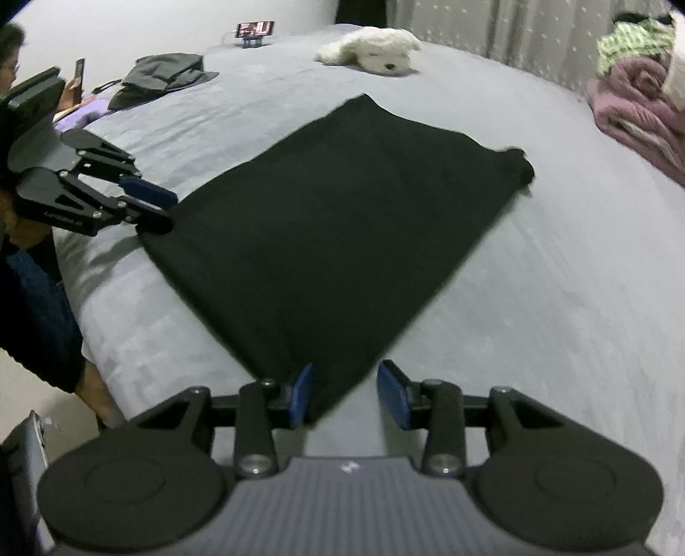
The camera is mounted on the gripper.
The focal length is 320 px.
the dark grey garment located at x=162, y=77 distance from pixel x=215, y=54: 0.535 m
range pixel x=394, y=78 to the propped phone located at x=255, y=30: 0.884 m
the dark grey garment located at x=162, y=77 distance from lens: 0.511 m
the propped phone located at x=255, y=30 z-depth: 0.945 m
